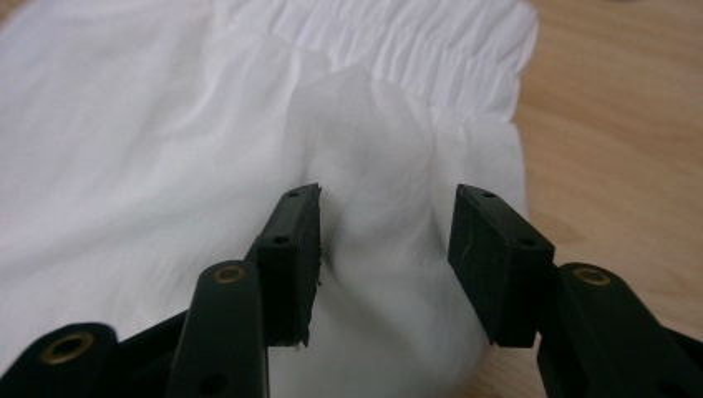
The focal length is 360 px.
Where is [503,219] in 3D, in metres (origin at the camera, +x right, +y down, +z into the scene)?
(0.034, 0.005, 0.079)

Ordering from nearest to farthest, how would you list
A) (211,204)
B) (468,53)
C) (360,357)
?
(360,357) < (211,204) < (468,53)

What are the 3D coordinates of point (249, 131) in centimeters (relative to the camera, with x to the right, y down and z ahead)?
(-4.3, -2.8, 15.2)

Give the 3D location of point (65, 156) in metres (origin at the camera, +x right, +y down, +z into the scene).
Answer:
(-0.118, -0.017, 0.148)

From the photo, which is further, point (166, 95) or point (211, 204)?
point (166, 95)

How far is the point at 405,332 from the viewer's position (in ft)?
0.30

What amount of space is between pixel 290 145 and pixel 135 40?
111 millimetres

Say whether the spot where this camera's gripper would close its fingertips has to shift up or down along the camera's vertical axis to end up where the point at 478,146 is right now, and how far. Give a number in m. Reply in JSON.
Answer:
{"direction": "up", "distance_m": 0.026}

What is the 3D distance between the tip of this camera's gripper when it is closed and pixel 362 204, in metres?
0.007

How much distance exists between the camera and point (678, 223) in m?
0.13

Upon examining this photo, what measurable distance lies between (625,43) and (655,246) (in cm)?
10.1

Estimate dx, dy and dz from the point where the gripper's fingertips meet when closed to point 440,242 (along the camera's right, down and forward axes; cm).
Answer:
(1.8, 0.7, -0.4)

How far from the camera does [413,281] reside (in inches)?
3.87

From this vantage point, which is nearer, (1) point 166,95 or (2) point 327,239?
(2) point 327,239

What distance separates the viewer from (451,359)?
8.9 centimetres

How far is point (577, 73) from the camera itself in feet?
0.52

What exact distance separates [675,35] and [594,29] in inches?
1.35

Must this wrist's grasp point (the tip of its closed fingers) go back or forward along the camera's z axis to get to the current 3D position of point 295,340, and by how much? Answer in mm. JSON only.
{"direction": "back", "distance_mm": 37}

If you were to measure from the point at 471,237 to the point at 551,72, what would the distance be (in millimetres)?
116

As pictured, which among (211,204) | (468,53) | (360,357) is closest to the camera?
(360,357)

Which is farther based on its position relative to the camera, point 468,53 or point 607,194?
point 468,53

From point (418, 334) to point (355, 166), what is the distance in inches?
2.37

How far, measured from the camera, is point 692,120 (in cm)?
14.5

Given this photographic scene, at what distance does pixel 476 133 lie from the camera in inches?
5.43

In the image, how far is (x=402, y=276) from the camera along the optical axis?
9.9 centimetres

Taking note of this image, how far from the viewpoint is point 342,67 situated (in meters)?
0.17

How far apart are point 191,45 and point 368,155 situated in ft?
0.38
